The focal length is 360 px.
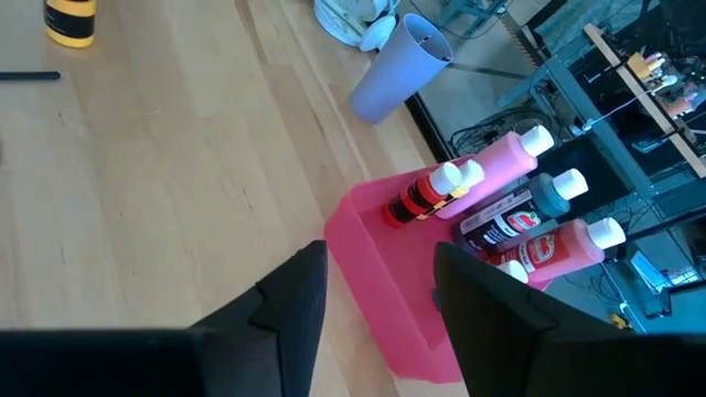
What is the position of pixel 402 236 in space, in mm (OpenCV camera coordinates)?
(60, 49, 427)

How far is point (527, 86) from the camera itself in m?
2.941

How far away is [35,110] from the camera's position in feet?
0.893

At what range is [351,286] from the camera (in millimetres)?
348

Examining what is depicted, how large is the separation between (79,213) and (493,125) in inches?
86.73

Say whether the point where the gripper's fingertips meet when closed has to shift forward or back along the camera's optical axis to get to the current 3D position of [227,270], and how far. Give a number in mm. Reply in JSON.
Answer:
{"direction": "forward", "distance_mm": 185}

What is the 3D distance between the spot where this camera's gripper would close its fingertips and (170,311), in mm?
215

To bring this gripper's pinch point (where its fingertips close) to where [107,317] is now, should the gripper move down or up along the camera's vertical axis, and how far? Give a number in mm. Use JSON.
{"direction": "down", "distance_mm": 62}

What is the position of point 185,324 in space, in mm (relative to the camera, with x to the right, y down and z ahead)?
(-121, 94, 259)

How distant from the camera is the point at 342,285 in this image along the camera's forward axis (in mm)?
348

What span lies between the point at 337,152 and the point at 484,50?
144.75 inches

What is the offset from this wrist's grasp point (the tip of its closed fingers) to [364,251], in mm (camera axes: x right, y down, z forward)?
(1, 31, 206)

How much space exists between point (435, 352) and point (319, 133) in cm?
27.5

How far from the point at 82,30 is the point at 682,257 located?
3939 mm

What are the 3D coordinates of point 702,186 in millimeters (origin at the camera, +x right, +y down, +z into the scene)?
(2560, -63, 2596)

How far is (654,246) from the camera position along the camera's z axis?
2.920 m

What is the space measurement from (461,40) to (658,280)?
252.8 centimetres

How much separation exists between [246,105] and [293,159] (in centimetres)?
7.9

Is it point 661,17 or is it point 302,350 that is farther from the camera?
point 661,17

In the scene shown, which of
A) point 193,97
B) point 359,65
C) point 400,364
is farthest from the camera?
point 359,65

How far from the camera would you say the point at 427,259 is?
43.1 centimetres

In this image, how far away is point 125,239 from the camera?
0.866 ft

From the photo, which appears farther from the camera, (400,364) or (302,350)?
(400,364)

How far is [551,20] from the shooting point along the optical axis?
14.035 ft

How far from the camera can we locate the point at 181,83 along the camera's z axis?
358 mm

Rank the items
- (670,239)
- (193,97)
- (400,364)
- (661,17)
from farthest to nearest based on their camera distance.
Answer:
(670,239)
(661,17)
(193,97)
(400,364)

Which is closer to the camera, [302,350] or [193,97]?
[302,350]
